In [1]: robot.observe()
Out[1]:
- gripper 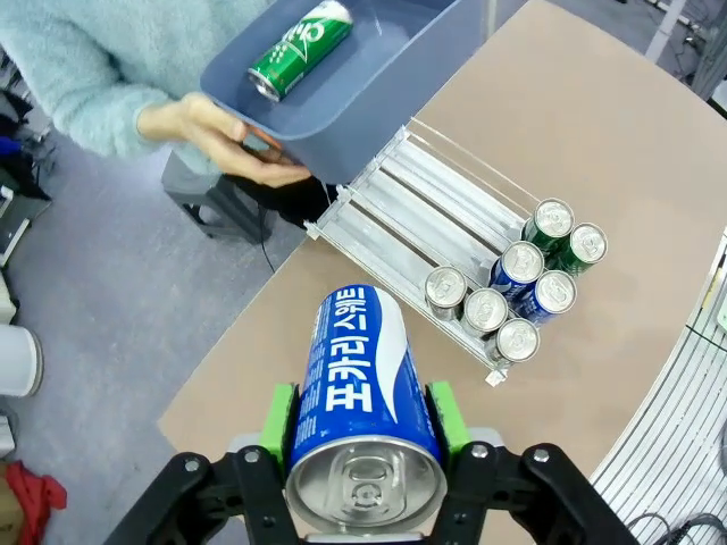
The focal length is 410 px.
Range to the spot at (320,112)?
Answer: Along the camera's viewing axis, the spot at (320,112) is 436 mm out.
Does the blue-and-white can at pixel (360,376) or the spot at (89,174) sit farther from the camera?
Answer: Comparing the blue-and-white can at pixel (360,376) with the spot at (89,174), the object at greater depth is the spot at (89,174).
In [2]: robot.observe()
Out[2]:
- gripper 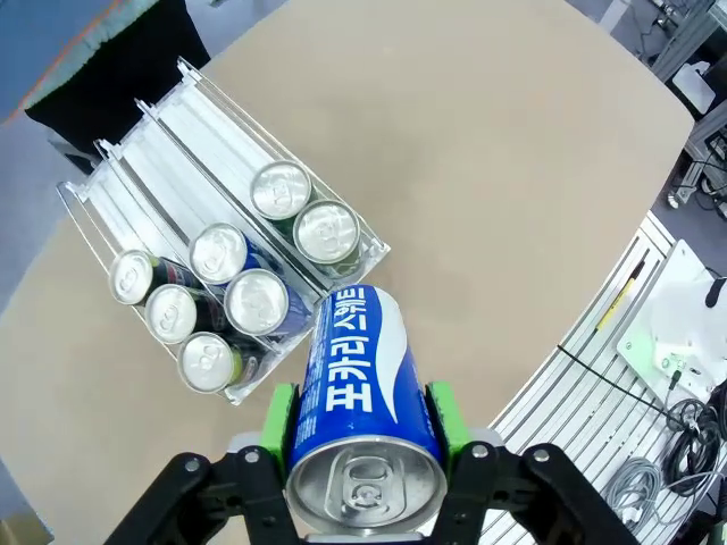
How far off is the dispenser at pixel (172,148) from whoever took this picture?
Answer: Looking through the camera, the dispenser at pixel (172,148) is about 478 mm away.
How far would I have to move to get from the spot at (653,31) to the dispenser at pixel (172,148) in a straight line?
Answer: The straight-line distance between the spot at (653,31) and the dispenser at pixel (172,148) is 2434 mm.
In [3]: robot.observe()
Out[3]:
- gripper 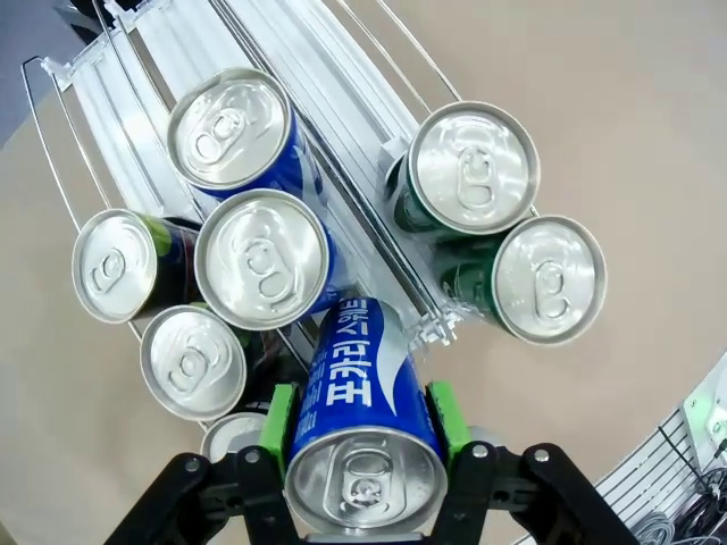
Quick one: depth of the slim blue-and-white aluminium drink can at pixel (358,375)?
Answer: From where the picture was taken, the slim blue-and-white aluminium drink can at pixel (358,375) is about 131 mm away.
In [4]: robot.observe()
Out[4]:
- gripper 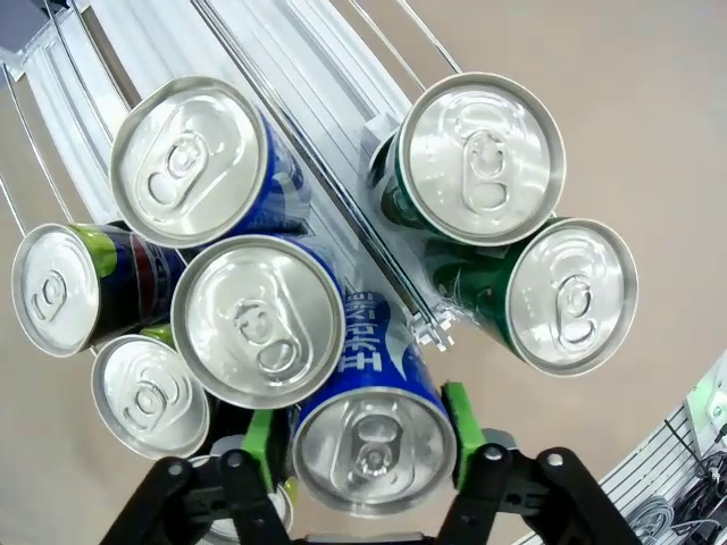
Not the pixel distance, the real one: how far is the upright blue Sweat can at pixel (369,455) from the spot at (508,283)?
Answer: Going straight from the upright blue Sweat can at pixel (369,455) to the spot at (508,283) covers 65 mm.
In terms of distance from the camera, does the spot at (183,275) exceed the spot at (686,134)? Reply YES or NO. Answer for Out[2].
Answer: NO.
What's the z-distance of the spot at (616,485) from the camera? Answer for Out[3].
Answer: From where the picture was taken, the spot at (616,485) is about 450 mm away.
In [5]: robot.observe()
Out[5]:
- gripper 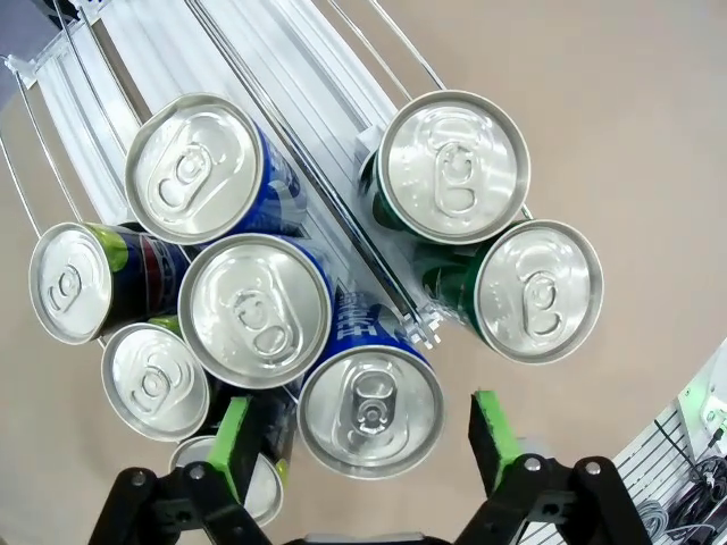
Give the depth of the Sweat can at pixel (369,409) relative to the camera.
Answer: The camera sees the Sweat can at pixel (369,409) at a depth of 134 mm.
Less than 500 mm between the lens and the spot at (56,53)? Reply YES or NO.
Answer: YES.
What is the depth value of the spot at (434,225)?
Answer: Along the camera's viewing axis, the spot at (434,225) is 132 mm out.
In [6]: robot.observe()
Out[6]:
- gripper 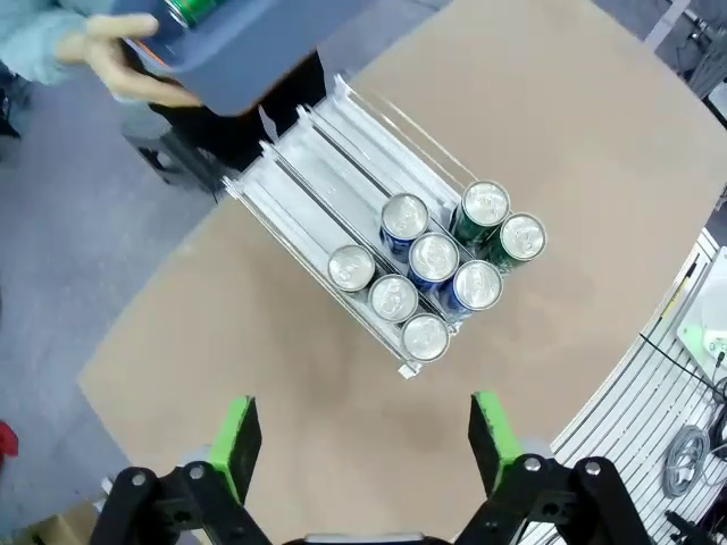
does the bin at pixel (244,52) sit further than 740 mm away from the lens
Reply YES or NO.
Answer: NO.
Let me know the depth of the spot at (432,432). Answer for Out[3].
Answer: From the lens, the spot at (432,432) is about 115 mm away.
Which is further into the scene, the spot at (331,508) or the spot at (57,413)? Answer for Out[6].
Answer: Of the spot at (331,508) and the spot at (57,413), the one with the larger depth is the spot at (57,413).
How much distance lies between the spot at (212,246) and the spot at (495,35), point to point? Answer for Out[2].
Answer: As the crow flies, the spot at (212,246) to the spot at (495,35) is 480 mm.
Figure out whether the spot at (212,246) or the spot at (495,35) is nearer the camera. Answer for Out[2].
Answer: Out of the spot at (495,35) and the spot at (212,246), closest to the camera is the spot at (212,246).
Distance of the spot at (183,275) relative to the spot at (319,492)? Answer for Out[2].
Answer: The 3D distance between the spot at (319,492) and the spot at (183,275) comes to 337 mm.
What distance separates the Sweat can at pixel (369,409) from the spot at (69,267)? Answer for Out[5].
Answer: Measured point to point, the Sweat can at pixel (369,409) and the spot at (69,267) are 135 mm apart.
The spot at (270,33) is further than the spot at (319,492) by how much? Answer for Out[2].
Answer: Relative to the spot at (319,492), the spot at (270,33) is further back by 394 mm.
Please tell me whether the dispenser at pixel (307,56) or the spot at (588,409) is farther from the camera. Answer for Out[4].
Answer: Between the dispenser at pixel (307,56) and the spot at (588,409), the greater distance from the camera belongs to the spot at (588,409).
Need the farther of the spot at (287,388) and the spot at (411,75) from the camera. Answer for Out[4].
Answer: As for the spot at (287,388) and the spot at (411,75), the farther away is the spot at (411,75).
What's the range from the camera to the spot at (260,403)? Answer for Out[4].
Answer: Seen from the camera, the spot at (260,403) lies at a depth of 115 mm.
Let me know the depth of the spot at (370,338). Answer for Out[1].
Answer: The camera is separated from the spot at (370,338) by 155 mm.
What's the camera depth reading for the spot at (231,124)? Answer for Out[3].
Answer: Along the camera's viewing axis, the spot at (231,124) is 138 mm out.
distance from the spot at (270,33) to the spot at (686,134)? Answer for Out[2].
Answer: Between the spot at (270,33) and the spot at (686,134), the distance is 653 mm.
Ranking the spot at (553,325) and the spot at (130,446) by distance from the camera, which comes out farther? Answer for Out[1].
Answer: Given the spot at (553,325) and the spot at (130,446), the farther one from the lens is the spot at (130,446).
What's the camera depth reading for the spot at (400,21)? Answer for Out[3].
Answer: From where the picture was taken, the spot at (400,21) is about 279 mm away.
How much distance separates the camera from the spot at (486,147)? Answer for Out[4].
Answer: As far as I can tell, the spot at (486,147) is 112 mm from the camera.
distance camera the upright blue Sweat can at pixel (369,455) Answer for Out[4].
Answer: The upright blue Sweat can at pixel (369,455) is at a depth of 109 mm.
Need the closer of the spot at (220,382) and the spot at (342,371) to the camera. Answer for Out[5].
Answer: Looking at the spot at (220,382) and the spot at (342,371), what sits nearer the lens is the spot at (342,371).
